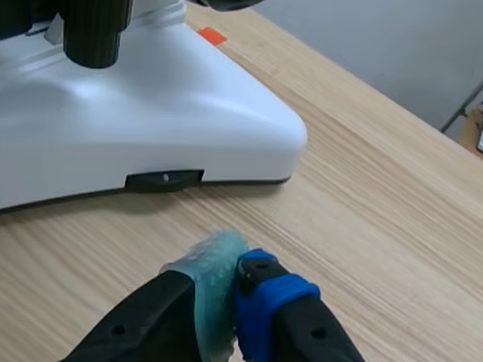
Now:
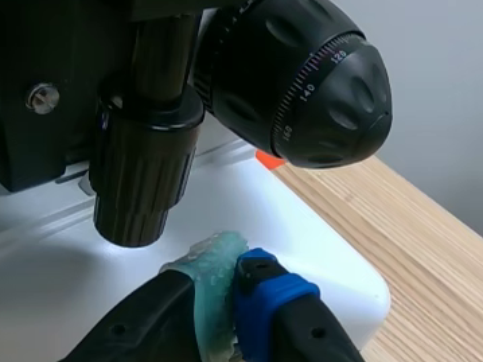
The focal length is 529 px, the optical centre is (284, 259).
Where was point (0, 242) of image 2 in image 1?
out of view
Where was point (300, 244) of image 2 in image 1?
[227, 87]
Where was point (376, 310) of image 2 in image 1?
[293, 140]
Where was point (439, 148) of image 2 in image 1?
[370, 51]
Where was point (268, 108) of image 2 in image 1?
out of view
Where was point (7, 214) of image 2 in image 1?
out of view
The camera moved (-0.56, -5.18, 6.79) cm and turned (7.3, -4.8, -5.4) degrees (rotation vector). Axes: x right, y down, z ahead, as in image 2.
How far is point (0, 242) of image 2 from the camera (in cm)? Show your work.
In image 1: out of view, so can't triangulate
Depth: about 16.7 cm
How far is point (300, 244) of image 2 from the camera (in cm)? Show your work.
In image 1: (227, 87)
Lens distortion: small
Without the rotation = (227, 87) rotated by (-7.3, 4.8, 5.4) degrees = (285, 157)
Shift in y = 157 - 244 = -87 px
Pixels from centre = 157 - 259 = -102 px
Depth = (focal length * move down - pixels from centre * move ahead) / shift = (529 * (-5.18) - (-102) * 6.79) / (-87) = (-2740.22 - (-692.58)) / (-87) = -2047.64 / (-87) = 23.5 cm
